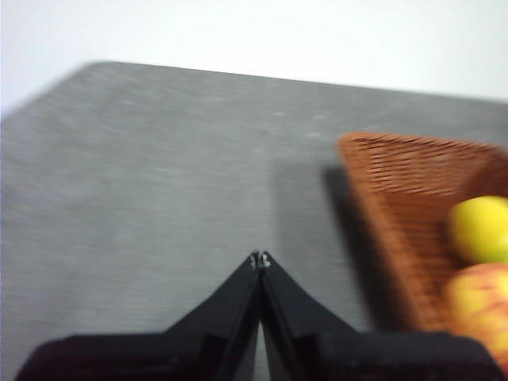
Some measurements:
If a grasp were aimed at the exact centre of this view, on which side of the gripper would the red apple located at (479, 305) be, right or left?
right
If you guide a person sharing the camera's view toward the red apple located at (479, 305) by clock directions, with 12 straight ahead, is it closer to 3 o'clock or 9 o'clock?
3 o'clock
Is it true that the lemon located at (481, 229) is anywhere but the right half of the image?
no
